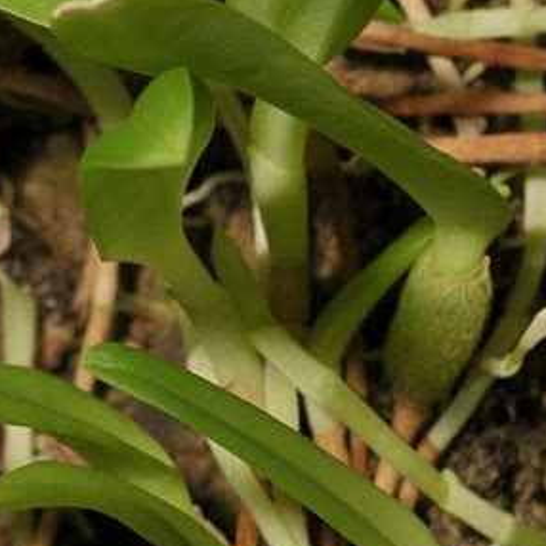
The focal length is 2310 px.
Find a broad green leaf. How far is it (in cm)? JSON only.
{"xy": [283, 86], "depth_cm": 14.5}
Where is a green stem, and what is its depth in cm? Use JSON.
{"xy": [524, 272], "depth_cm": 18.4}
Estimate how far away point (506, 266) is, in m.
0.19
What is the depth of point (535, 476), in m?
0.19
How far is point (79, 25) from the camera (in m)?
0.14
